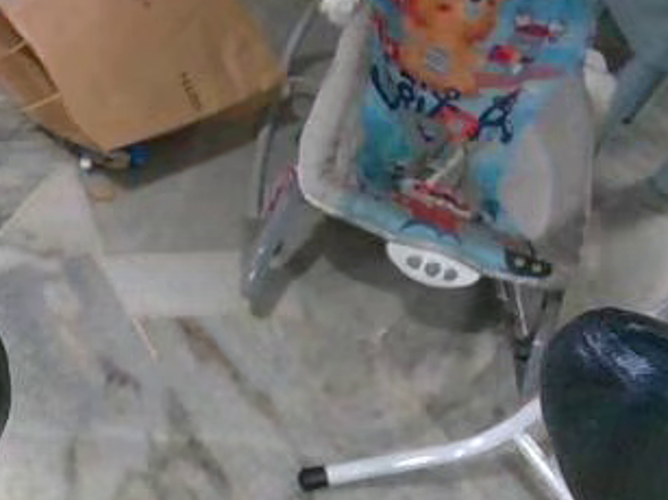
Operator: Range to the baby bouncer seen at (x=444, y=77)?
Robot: 127.7 cm
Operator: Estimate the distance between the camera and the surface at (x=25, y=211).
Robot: 105.1 cm
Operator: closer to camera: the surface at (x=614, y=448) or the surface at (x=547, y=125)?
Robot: the surface at (x=614, y=448)
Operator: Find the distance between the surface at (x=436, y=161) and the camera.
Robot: 119.0 cm
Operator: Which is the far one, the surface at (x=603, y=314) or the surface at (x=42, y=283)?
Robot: the surface at (x=42, y=283)
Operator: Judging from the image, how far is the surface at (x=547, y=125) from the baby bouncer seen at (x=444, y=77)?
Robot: 16.5 cm
